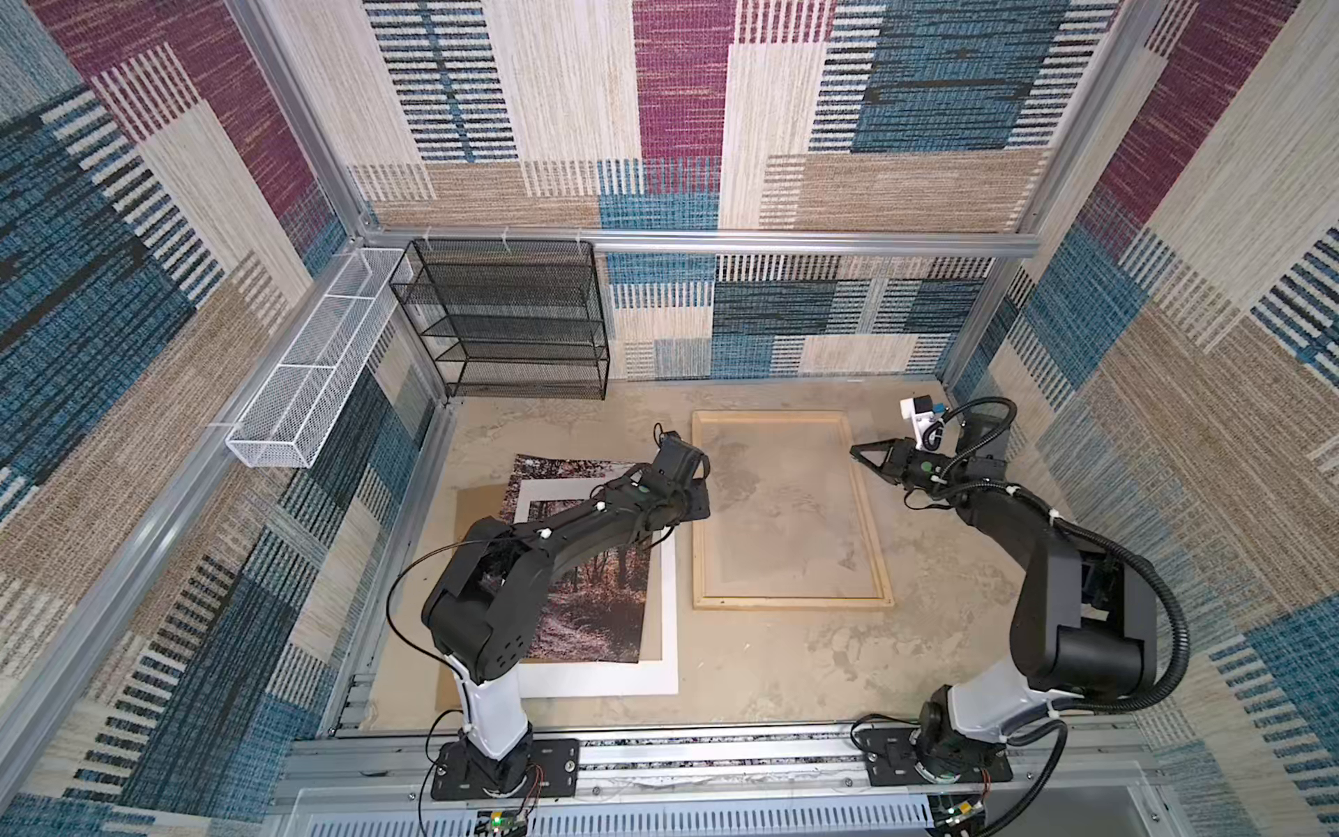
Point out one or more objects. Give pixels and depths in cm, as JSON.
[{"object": "white photo mat board", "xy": [655, 672], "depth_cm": 83.4}, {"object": "autumn forest photo print", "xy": [604, 621], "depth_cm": 88.4}, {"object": "aluminium mounting rail", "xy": [650, 787], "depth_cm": 73.9}, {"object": "black wire mesh shelf", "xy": [501, 319], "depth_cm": 112.7}]
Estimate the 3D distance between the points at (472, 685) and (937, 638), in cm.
72.1
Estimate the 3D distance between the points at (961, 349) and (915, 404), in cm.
45.5
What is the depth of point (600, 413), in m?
1.180
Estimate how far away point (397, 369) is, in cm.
109.2
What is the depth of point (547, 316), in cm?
112.6
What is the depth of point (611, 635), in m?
0.865
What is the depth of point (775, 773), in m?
0.748
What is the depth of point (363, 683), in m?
0.852
